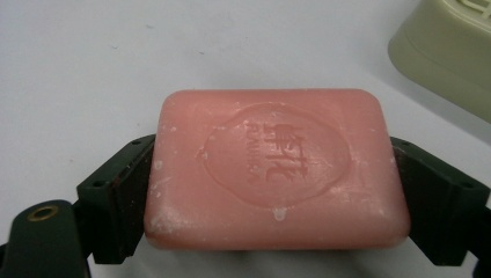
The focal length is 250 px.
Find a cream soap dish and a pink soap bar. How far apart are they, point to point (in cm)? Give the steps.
Cream soap dish: pixel (452, 52), depth: about 10.4 cm
Pink soap bar: pixel (272, 168), depth: about 6.9 cm
Offset in the image plane: about 9.0 cm
Depth offset = 10.4 - 6.9 = 3.5 cm
Straight-line distance = sqrt(offset in the image plane^2 + depth offset^2) = sqrt(9.0^2 + 3.5^2) = 9.7 cm
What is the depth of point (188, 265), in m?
0.090
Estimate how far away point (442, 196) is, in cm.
6.4
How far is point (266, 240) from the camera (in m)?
0.063
